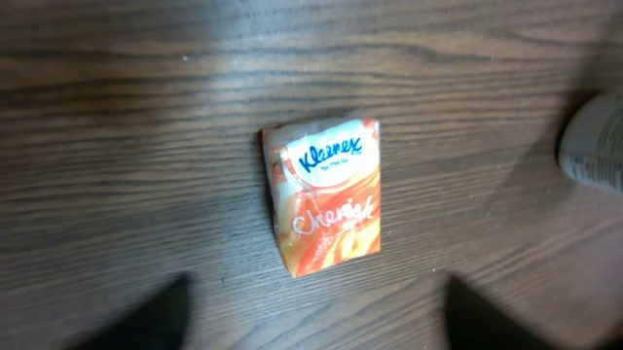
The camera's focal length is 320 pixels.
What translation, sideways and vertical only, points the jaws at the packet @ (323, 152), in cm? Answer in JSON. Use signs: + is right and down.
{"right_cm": 0.5, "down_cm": -2.2}
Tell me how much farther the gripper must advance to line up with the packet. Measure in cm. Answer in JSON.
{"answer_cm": 5.5}
